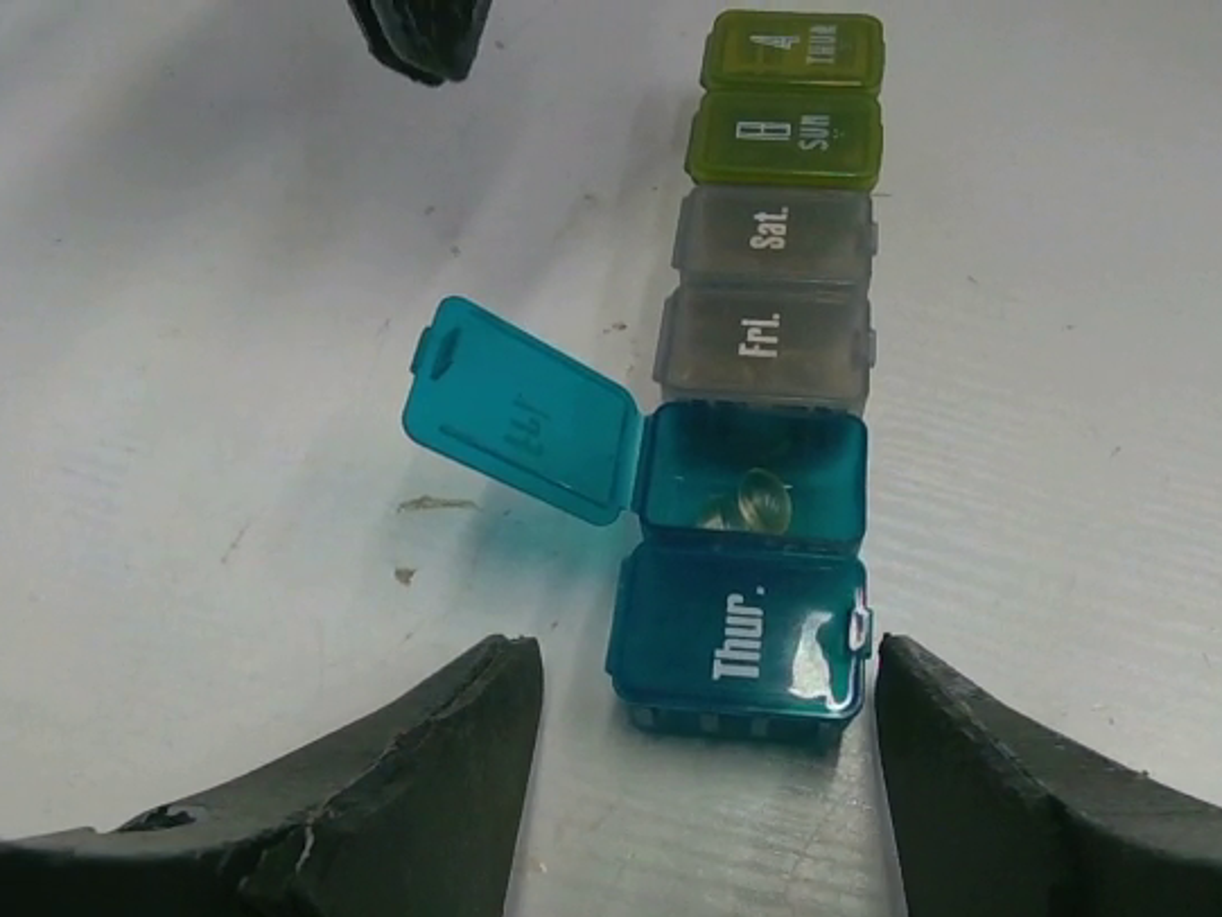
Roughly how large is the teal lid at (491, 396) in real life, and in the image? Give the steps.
Actual span ≈ 4.1 cm
Edge pixels: (413, 357), (636, 468)
Span in the image = √((636 − 413)² + (468 − 357)²) = 249 px
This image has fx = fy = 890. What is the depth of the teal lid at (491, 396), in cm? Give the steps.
Depth = focal length × actual span / span in the image = 890 × 4.1 / 249 = 14.7 cm
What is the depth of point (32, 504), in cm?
18.2
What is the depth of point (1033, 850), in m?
0.079
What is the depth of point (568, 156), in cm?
22.5
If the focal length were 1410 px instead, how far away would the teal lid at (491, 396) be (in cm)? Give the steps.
Depth = focal length × actual span / span in the image = 1410 × 4.1 / 249 = 23.2 cm
